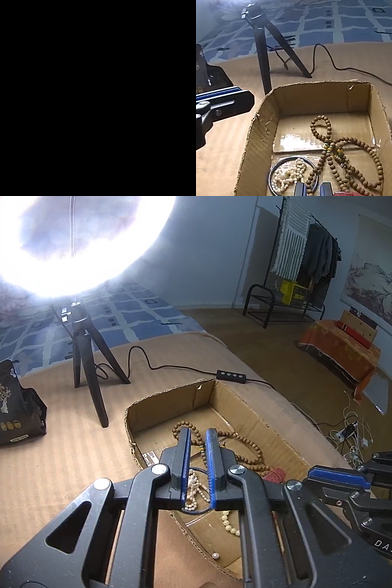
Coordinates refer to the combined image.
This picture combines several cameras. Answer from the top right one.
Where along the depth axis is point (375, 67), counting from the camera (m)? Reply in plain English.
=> Point (375, 67) has a depth from the camera of 0.429 m.
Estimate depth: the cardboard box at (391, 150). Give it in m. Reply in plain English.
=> The cardboard box at (391, 150) appears at a camera distance of 0.201 m.
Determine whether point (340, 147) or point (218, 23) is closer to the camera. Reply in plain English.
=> For point (340, 147) versus point (218, 23), closer to the camera is point (340, 147).
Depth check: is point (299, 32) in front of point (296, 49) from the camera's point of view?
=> nope
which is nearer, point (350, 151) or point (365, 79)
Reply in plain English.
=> In the comparison between point (350, 151) and point (365, 79), the closer to the camera is point (350, 151).
